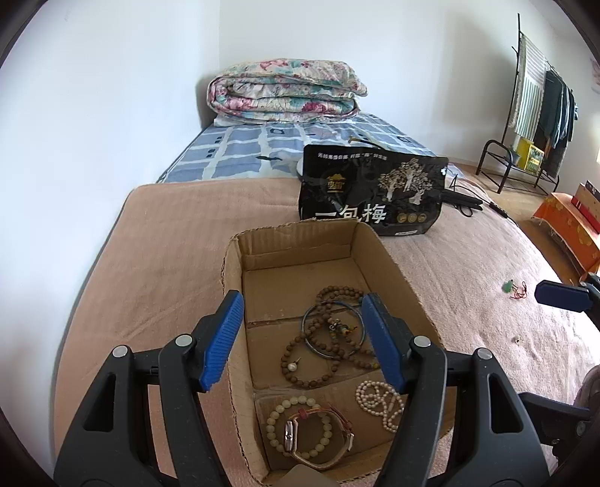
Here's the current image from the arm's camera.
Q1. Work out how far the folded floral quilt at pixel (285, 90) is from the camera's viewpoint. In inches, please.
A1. About 35.2 inches from the camera.

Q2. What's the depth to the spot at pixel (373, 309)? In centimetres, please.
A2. Roughly 10.0 centimetres from the viewpoint.

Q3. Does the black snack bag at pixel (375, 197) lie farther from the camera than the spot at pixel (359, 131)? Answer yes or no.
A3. no

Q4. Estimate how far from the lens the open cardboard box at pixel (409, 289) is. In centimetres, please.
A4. It's roughly 20.7 centimetres from the lens.

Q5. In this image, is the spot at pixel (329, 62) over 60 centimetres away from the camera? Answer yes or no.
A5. yes

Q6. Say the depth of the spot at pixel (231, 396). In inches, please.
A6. 5.1 inches from the camera.

